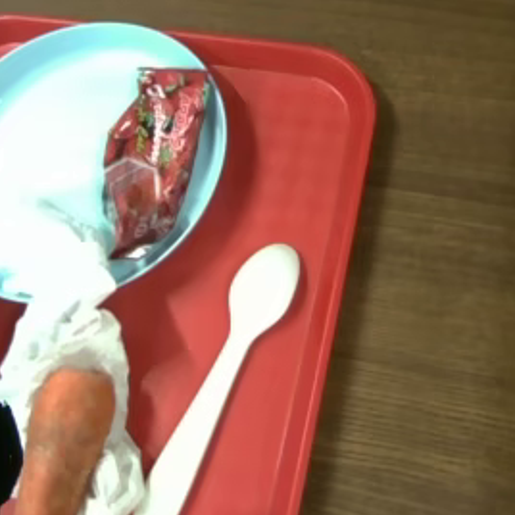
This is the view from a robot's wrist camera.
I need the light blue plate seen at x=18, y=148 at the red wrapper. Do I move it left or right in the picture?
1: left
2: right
2
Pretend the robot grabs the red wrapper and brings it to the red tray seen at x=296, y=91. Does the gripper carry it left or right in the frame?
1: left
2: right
2
